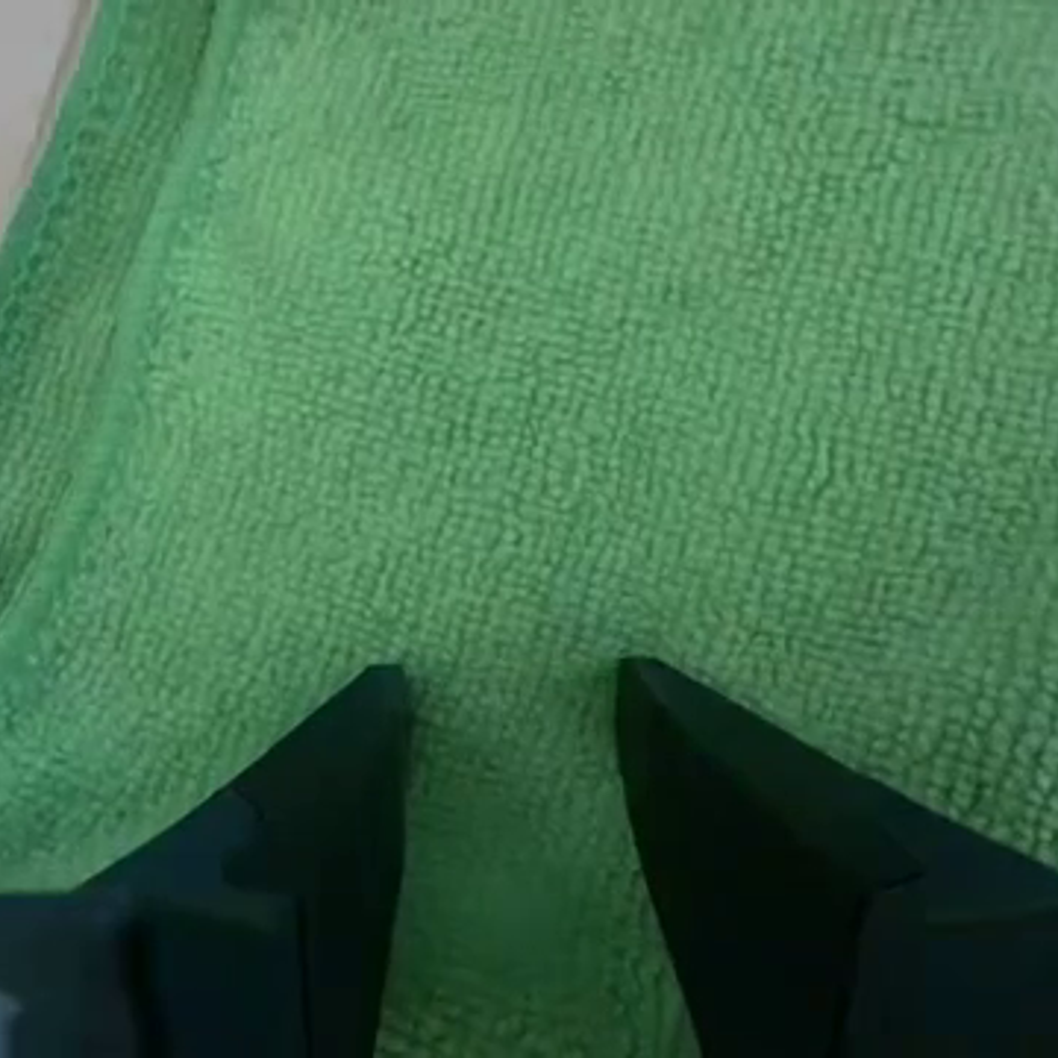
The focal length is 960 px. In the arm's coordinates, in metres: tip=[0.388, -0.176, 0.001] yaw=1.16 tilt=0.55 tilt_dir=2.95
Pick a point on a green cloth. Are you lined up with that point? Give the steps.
Green cloth: pixel (745, 339)
Where the gripper would land: (511, 706)
Gap right in the image ≈ 0.033 m
Gap up in the image ≈ 0.048 m
Image right, in the arm's axes = (cos(yaw), sin(yaw)) = (cos(1.16), sin(1.16)) = (0.399, 0.917)
Image up, in the arm's axes = (-sin(yaw), cos(yaw)) = (-0.917, 0.399)
Move = gap right · image right + gap up · image up = 0.033 · (0.399, 0.917) + 0.048 · (-0.917, 0.399) = (-0.031, 0.049) m
Target = tip + move = (0.388, -0.176) + (-0.031, 0.049) = (0.357, -0.127) m
Distance to move = √((-0.031)² + 0.049²) = 0.058 m
Lined up (within 0.02 m)? 0.058 ≥ 0.02, so no
